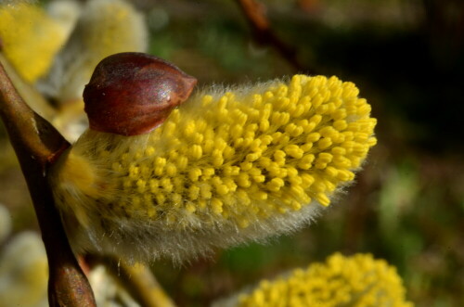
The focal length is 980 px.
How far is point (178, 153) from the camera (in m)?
0.086
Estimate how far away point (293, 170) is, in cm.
8.4
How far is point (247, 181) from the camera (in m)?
0.084
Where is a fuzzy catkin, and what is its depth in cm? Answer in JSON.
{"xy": [215, 170], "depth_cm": 8.5}
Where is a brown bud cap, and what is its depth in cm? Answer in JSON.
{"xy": [134, 93], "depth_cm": 8.5}
